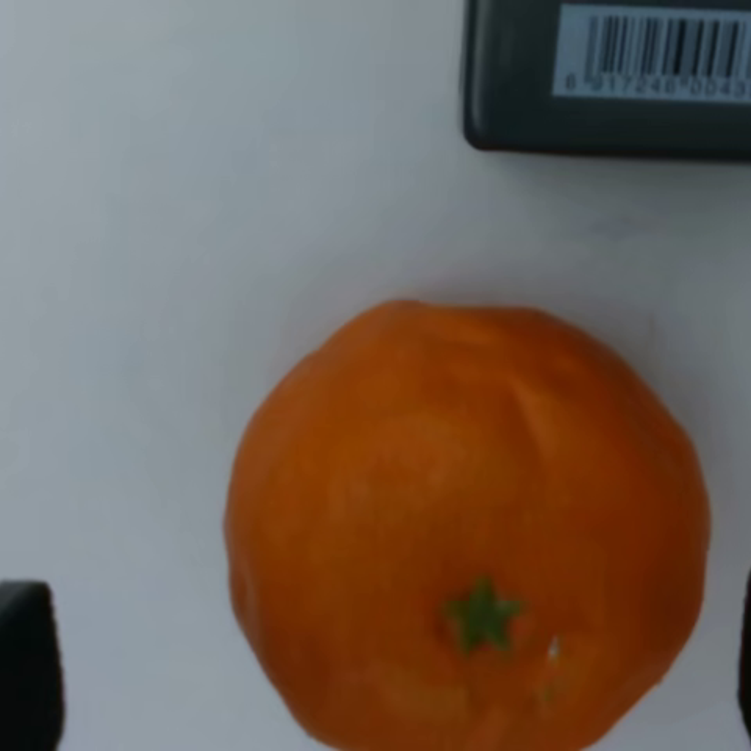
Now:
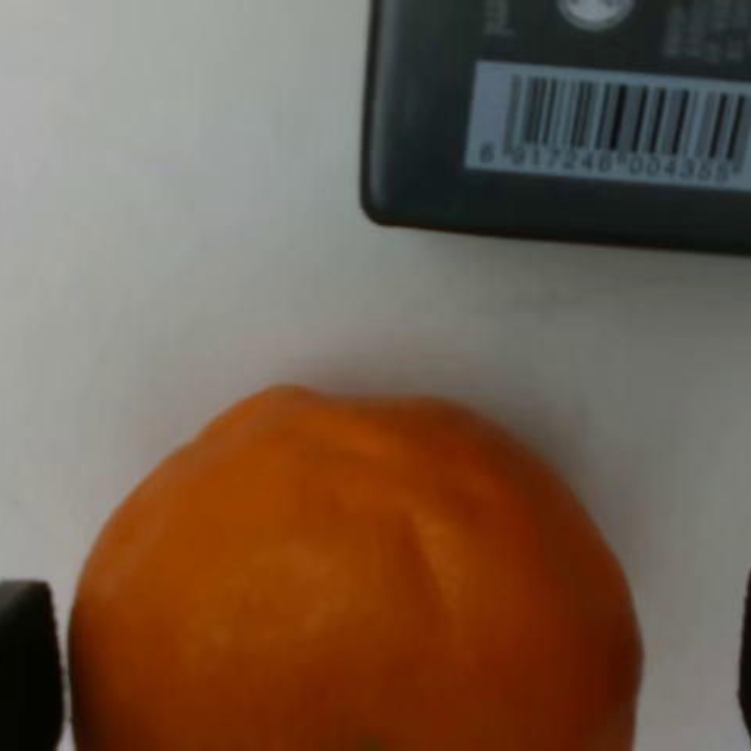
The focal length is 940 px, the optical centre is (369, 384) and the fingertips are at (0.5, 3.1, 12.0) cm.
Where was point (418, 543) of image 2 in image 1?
[522, 410]
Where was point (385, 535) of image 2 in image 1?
[494, 404]
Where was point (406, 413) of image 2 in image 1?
[504, 314]
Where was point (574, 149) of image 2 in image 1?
[644, 75]
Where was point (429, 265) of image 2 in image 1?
[518, 192]
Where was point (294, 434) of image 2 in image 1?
[414, 332]
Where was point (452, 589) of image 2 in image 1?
[551, 444]
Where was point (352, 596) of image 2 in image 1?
[469, 451]
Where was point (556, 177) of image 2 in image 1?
[629, 100]
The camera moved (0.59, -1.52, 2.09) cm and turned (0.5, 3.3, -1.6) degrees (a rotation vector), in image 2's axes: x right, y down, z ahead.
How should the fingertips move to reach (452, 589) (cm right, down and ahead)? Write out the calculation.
In image 1: (551, 444)
Lens distortion: small
Corrected for the turn = (551, 444) rotated by (-0.5, -3.3, 1.6) degrees = (494, 456)
Shift in y = 456 - 589 = -133 px
Pixels from centre = 456 - 384 = 72 px
Depth = (focal length * move down - pixels from centre * move ahead) / shift = (940 * (-1.52) - 72 * 2.09) / (-133) = (-1428.8 - 150.48) / (-133) = -1579.28 / (-133) = 11.9 cm
Right of the camera = (x - centre x) * depth / focal length = (452 - 369) * 11.9 / 940 = 1.1 cm
Down from the camera = (y - centre y) * depth / focal length = (589 - 384) * 11.9 / 940 = 2.6 cm
Offset = (right, down, depth) - fingertips = (1.1, 2.6, 11.9) - (0.5, 3.1, 12.0) = (0.6, -0.5, -0.1) cm
Is that point where the fingertips would close? yes
